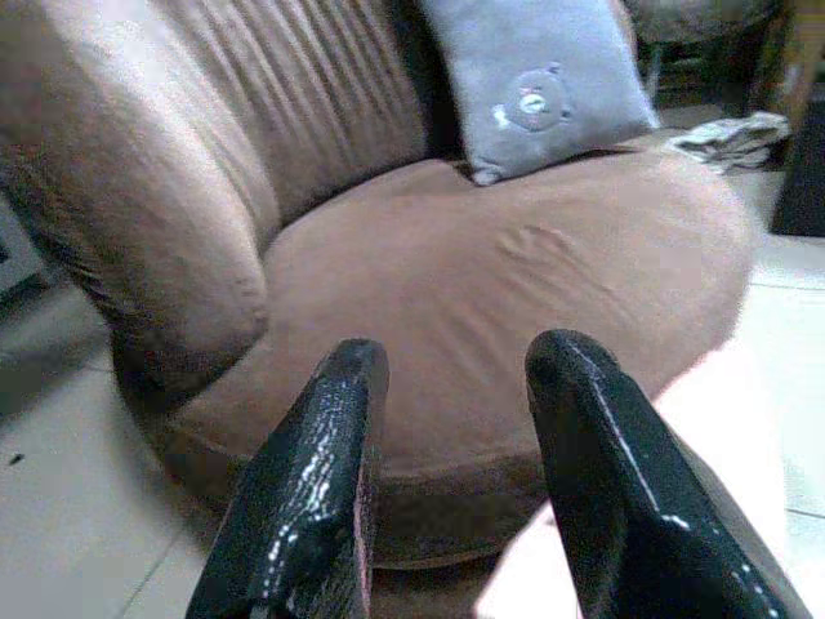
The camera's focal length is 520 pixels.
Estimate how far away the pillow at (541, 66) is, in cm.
68.6
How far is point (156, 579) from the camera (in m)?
0.694
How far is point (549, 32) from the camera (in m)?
0.650
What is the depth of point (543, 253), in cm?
50.1
